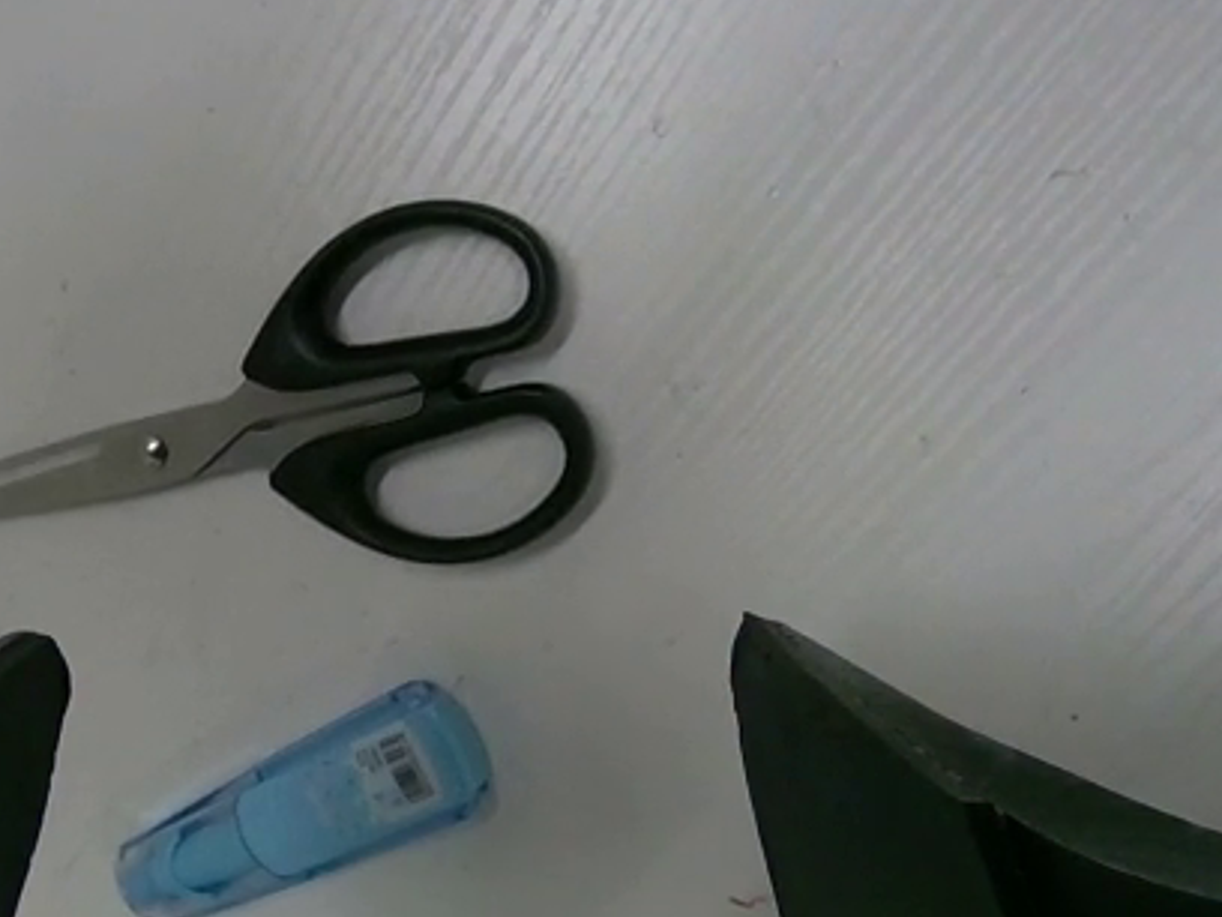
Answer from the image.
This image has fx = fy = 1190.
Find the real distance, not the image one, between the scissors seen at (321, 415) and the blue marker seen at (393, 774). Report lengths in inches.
2.7 in.
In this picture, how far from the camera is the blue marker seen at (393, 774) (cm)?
21.7 cm.
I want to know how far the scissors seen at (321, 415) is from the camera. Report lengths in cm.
22.0 cm.
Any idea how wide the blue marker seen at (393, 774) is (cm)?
2.5 cm.
